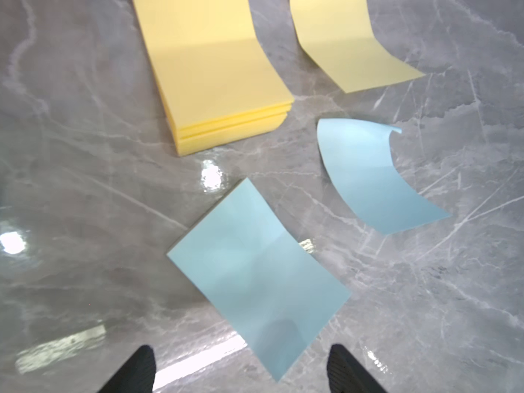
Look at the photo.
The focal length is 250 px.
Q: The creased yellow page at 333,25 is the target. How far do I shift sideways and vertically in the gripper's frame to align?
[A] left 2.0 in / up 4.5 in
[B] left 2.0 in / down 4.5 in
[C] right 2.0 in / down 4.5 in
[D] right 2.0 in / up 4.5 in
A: [D]
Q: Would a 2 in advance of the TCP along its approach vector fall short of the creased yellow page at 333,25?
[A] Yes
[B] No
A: [A]
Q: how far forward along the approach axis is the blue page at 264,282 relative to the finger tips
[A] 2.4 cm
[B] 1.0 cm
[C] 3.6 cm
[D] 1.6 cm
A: [C]
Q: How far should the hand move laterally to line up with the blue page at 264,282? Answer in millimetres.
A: right 11 mm
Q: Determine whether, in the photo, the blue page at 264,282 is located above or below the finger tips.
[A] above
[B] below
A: [A]
